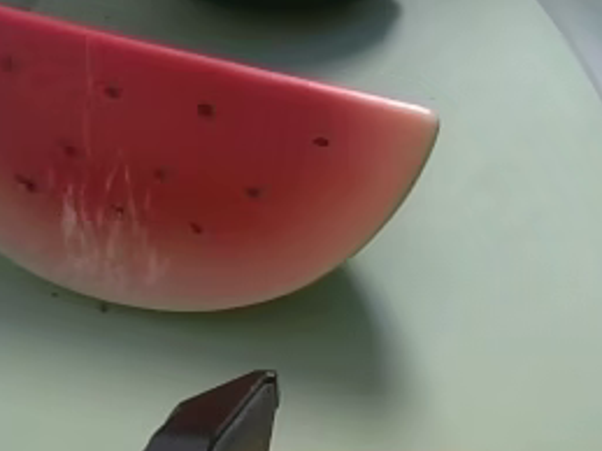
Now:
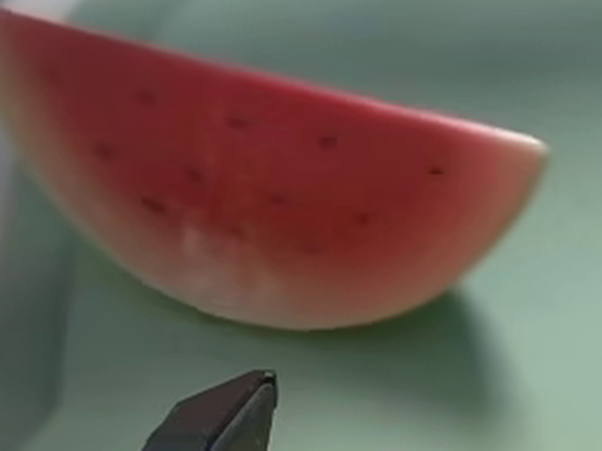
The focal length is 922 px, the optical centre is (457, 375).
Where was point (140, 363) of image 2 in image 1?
[18, 349]
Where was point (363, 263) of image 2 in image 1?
[252, 241]
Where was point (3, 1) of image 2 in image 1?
out of view
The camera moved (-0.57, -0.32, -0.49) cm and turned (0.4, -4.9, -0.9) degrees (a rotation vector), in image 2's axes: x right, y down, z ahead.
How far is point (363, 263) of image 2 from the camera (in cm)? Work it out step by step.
In image 1: (252, 241)
Lens distortion: small
Corrected for the turn = (252, 241) rotated by (-0.4, 4.9, 0.9) degrees = (336, 247)
Shift in x = 336 − 363 = -27 px
Pixels from centre = 336 − 457 = -121 px
Depth = (focal length × move right − pixels from centre × move ahead) / shift = (922 × (-0.57) − (-121) × (-0.49)) / (-27) = (-525.54 − 59.29) / (-27) = -584.83 / (-27) = 21.7 cm
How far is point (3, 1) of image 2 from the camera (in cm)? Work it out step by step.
In image 1: out of view, so can't triangulate
Depth by eye ≈ 31.5 cm
